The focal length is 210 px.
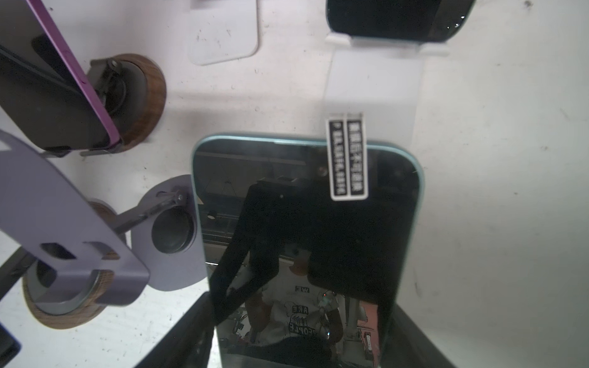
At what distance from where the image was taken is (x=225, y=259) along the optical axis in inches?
3.13

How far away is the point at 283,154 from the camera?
6.4cm

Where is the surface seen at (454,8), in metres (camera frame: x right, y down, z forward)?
(0.078, -0.080, 0.102)

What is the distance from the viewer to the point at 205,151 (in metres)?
0.068

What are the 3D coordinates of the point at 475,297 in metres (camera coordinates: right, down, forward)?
(0.112, 0.065, 0.131)

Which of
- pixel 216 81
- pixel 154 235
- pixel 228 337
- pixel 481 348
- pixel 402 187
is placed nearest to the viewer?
pixel 402 187

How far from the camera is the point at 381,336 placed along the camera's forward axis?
0.256 ft

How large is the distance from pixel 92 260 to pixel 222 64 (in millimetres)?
166

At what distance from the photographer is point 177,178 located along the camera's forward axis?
0.589ft

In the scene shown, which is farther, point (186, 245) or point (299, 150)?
point (186, 245)

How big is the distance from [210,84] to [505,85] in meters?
0.232

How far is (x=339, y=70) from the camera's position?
0.553 ft

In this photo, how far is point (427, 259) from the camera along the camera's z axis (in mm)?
138

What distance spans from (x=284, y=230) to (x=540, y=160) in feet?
0.599

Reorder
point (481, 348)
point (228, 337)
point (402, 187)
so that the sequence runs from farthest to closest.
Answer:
point (481, 348) → point (228, 337) → point (402, 187)

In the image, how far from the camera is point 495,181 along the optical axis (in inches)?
5.57

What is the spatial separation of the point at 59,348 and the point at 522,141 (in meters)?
0.375

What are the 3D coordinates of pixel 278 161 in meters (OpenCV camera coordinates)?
(-0.005, -0.006, 0.065)

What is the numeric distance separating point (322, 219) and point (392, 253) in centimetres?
2.5

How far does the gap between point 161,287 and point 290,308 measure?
13.6cm

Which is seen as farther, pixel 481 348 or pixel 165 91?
pixel 165 91

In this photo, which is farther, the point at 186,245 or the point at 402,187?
the point at 186,245

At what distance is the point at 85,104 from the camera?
0.141 m
